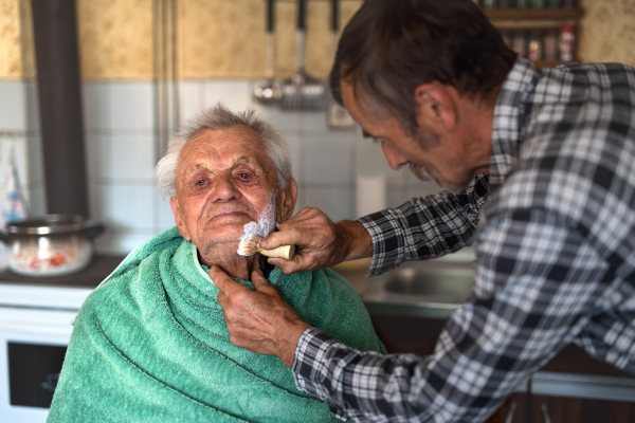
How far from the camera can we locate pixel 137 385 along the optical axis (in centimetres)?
117

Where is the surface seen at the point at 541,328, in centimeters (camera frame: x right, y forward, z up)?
(32, 77, -17)

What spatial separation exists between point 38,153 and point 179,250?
159 cm

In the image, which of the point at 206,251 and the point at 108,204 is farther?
the point at 108,204

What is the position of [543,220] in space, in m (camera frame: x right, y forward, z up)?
(0.31, 0.73, -0.01)

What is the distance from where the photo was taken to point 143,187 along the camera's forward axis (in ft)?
9.14

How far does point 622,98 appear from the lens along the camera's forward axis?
2.63 ft

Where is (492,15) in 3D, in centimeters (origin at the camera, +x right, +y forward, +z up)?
(79, 241, 89)

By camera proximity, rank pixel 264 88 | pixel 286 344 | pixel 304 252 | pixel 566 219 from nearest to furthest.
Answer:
1. pixel 566 219
2. pixel 286 344
3. pixel 304 252
4. pixel 264 88

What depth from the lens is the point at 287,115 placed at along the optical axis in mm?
2619

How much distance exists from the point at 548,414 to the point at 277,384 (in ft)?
3.50

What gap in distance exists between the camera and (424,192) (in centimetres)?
262

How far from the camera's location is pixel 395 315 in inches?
75.4

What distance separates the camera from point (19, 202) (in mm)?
2389

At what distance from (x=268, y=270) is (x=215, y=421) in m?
0.39

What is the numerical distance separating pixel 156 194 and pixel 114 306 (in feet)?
5.23

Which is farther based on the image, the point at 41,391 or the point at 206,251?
the point at 41,391

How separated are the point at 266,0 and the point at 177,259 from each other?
1.68 metres

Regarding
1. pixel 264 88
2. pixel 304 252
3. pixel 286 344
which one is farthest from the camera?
pixel 264 88

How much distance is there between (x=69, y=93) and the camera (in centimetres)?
246

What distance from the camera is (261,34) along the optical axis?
2.60m

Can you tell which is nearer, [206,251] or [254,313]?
[254,313]

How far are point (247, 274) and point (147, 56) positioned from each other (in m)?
1.79
